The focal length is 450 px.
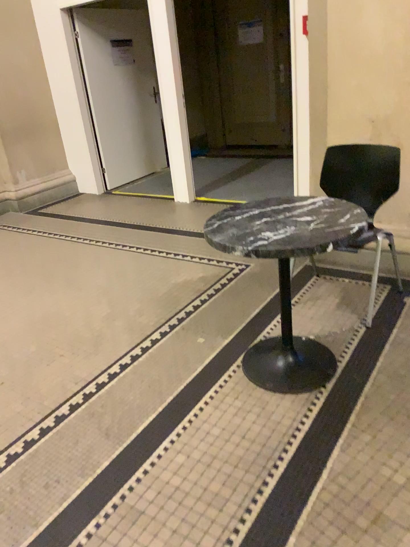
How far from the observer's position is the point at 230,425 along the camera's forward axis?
1.79 metres

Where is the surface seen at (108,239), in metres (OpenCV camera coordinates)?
(-0.83, -0.25, 3.94)

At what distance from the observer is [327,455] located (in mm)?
1605

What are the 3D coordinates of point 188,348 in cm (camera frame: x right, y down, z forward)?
(-8, 41, 231)

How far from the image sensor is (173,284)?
9.82 feet

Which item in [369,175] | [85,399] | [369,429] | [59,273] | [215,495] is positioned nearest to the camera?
[215,495]

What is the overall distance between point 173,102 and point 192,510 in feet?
12.8

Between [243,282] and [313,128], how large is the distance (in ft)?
3.71

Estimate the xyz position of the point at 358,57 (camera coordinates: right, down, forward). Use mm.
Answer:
(863, -1170, 2525)

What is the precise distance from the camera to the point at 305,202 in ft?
6.24

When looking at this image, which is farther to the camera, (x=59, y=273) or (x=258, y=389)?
(x=59, y=273)

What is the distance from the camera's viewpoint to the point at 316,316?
2.44 metres

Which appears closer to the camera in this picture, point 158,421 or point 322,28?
point 158,421

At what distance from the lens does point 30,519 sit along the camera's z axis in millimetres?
1490

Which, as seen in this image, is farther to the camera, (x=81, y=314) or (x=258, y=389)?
(x=81, y=314)

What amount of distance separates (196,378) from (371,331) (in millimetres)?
922

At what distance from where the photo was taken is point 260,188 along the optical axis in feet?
15.9

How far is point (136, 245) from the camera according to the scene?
3.71 m

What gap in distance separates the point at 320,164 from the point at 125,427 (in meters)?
2.12

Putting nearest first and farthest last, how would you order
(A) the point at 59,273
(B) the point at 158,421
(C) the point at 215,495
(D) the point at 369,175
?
(C) the point at 215,495 → (B) the point at 158,421 → (D) the point at 369,175 → (A) the point at 59,273

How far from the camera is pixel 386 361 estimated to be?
204 cm

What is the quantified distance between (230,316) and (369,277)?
0.94 metres

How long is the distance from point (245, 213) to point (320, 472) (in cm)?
101
